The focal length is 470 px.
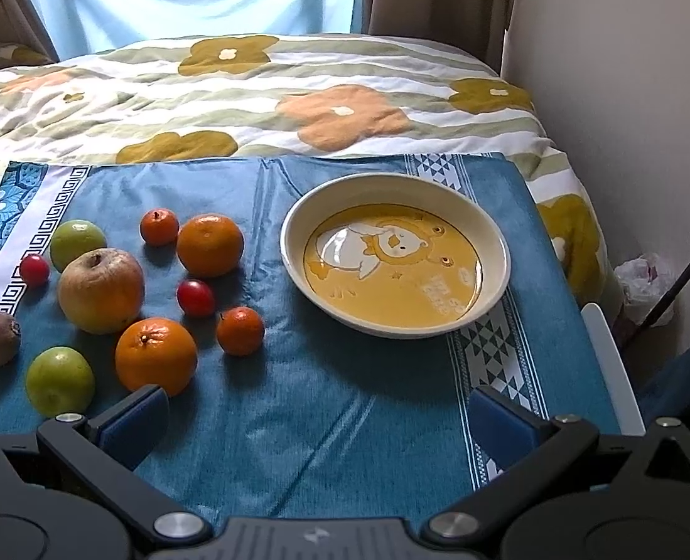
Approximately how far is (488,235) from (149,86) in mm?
1042

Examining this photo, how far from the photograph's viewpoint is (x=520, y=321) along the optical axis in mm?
386

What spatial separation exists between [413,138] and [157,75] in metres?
0.73

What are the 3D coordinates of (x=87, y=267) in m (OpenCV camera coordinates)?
(-0.205, -0.010, 0.334)

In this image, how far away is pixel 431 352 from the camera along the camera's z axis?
36.3 centimetres

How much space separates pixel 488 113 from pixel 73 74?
1.13 metres

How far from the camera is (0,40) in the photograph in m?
1.29

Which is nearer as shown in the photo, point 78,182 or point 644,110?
point 78,182

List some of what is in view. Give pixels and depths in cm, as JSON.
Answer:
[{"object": "bowl", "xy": [296, 264], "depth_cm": 39.1}]

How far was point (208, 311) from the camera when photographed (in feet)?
1.19

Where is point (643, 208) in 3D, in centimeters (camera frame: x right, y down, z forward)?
(66.4, -15.6, 87.7)

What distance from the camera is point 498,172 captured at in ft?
1.74

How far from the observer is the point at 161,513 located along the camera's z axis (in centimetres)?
5.9

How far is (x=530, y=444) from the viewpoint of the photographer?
0.10 metres

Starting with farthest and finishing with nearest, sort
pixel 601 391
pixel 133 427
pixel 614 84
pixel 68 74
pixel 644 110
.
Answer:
pixel 68 74, pixel 614 84, pixel 644 110, pixel 601 391, pixel 133 427

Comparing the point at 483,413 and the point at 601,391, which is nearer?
the point at 483,413

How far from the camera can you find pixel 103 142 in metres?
0.91
